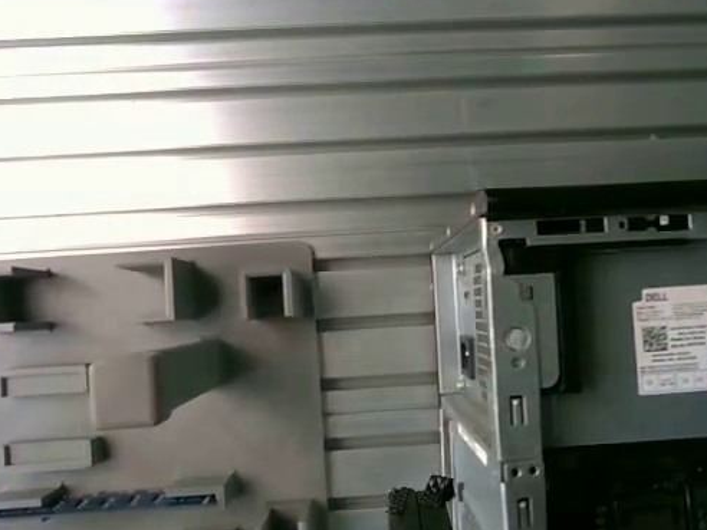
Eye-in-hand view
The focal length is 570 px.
I want to know how far the power supply near (671,414) is from the camera. Roughly is fine. Don't use digits. twenty-two centimetres
What's the distance to the surface at (433,257) from the camera position? Roughly is fine. Don't use digits. thirty-seven centimetres
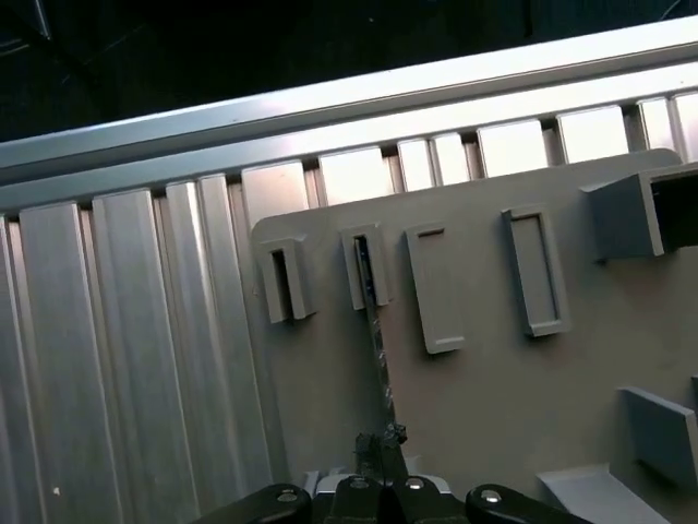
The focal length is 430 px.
I want to know how far the memory stick near (376,328) is from the camera. Roughly is fine. Don't use digits. twenty centimetres
What's the distance to the slotted grey plastic fixture plate near (480,404) from the camera position? Roughly is fine. Don't use digits. twenty centimetres
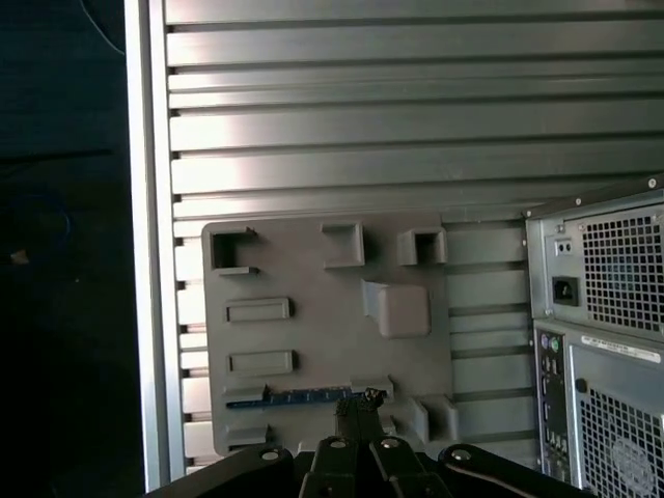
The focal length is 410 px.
I want to know how far the slatted worktop near (362,125) is from the camera. Roughly is fine. Don't use digits. thirty-eight centimetres
What's the distance to the grey fixture plate near (311,260) from the camera position? Roughly is fine. Don't use digits. thirty-seven centimetres
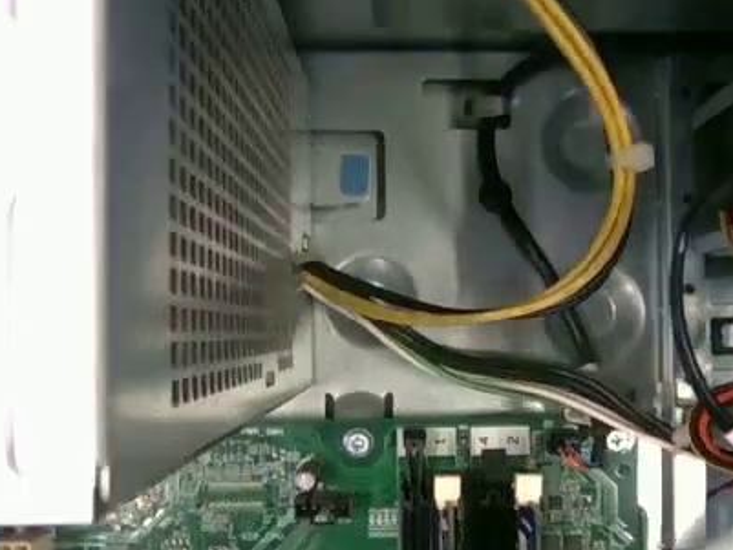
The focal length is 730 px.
I want to know how far the power supply near (48,190) is from the camera. Roughly is fine. Don't use digits. six centimetres
What's the distance to the surface at (552,470) from the camera position? Roughly is fine. Don't use digits. twenty centimetres
